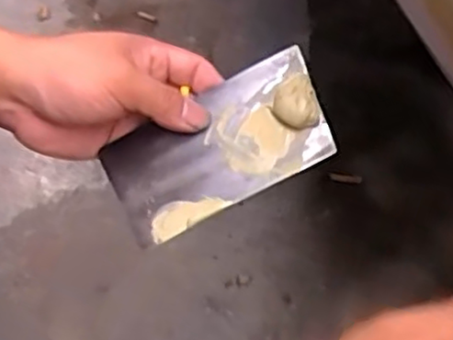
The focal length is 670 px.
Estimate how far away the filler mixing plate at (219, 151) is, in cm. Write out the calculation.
Edges: (124, 209), (321, 107)
True size ~ 13.2 cm
Size in the image = sqrt((321 - 124)**2 + (209 - 107)**2) = 222 px
Depth = focal length * true size / size in the image = 670 * 13.2 / 222 = 39.8 cm
